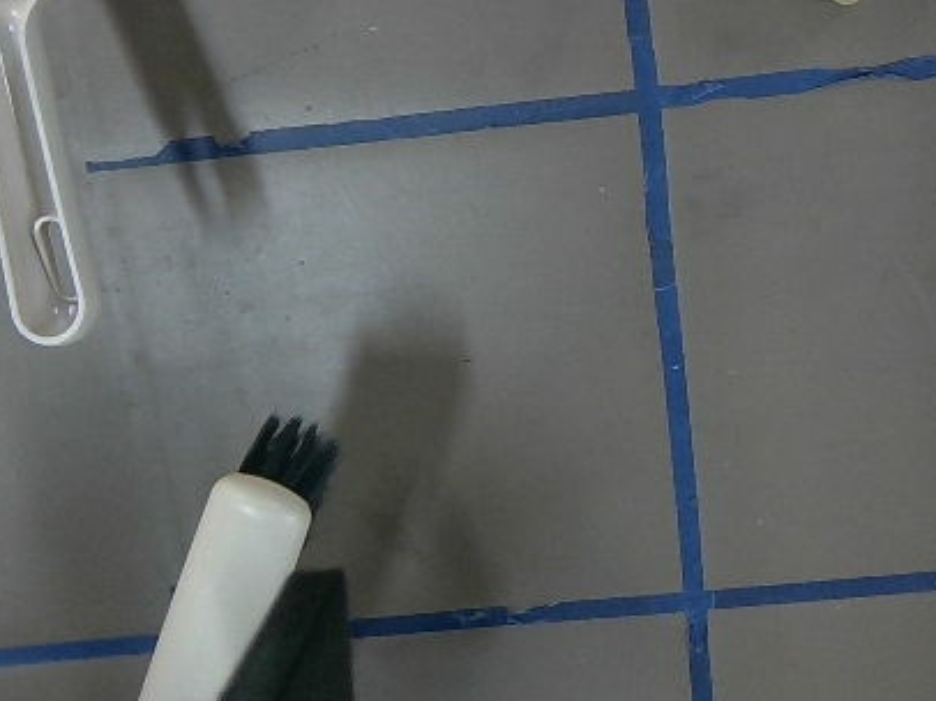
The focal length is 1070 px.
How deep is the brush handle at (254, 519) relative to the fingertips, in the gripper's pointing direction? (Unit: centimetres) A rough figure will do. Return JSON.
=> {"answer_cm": 23}
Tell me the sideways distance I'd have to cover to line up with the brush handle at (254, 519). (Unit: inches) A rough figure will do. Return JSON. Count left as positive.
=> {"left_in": 5}
